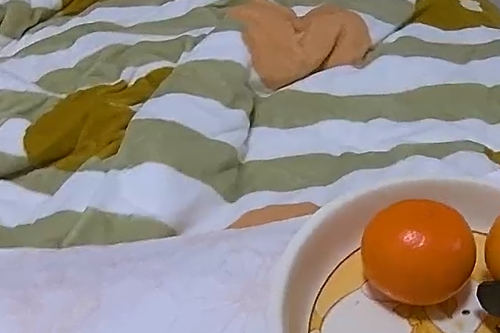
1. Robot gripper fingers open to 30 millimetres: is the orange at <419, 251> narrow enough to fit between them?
No.
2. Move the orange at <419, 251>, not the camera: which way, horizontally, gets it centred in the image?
Left.
